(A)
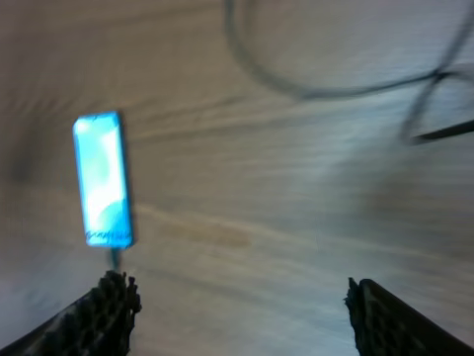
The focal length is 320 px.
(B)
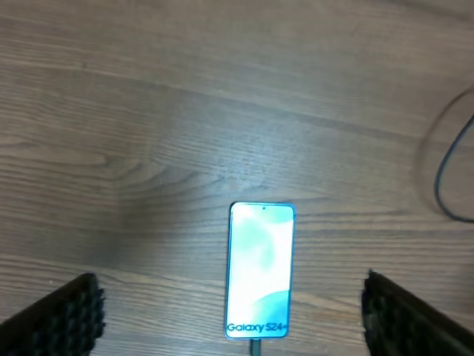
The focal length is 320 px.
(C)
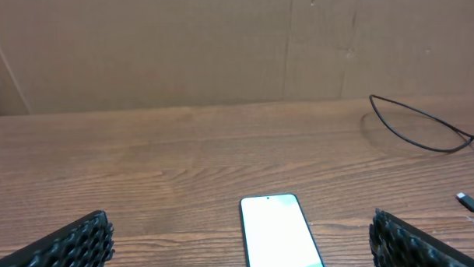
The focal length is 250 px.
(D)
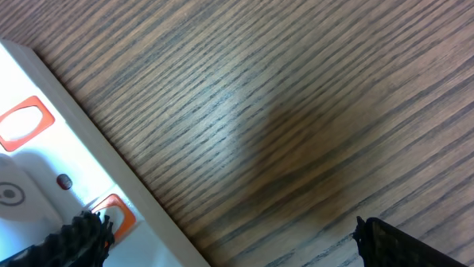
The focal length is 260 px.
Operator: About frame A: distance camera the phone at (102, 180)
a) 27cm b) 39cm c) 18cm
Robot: b
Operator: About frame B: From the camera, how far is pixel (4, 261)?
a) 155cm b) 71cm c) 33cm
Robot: c
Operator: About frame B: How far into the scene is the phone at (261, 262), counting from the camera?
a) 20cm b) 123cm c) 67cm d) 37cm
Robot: d
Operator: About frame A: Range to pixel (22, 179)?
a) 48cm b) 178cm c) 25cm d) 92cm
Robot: a
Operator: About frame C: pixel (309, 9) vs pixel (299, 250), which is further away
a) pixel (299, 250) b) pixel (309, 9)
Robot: b
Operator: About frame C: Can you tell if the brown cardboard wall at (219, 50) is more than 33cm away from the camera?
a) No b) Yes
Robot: b
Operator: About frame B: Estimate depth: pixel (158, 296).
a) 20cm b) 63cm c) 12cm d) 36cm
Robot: d
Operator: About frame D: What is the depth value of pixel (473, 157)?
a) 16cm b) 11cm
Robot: b
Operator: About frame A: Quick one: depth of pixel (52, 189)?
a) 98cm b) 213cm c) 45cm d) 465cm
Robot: c
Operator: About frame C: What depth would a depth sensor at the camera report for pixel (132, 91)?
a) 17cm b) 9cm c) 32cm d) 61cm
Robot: d
